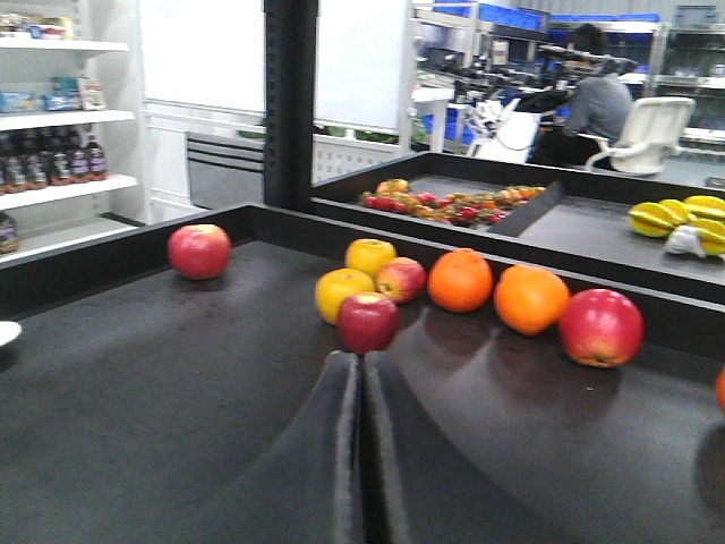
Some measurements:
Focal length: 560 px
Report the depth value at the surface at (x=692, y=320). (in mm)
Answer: 741 mm
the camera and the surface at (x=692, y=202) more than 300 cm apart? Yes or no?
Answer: No
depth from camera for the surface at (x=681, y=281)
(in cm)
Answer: 83.4 cm
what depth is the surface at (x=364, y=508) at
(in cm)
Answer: 11.2 cm
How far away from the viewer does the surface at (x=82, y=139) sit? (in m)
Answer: 2.612 m
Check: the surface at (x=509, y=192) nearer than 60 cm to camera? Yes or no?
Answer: No
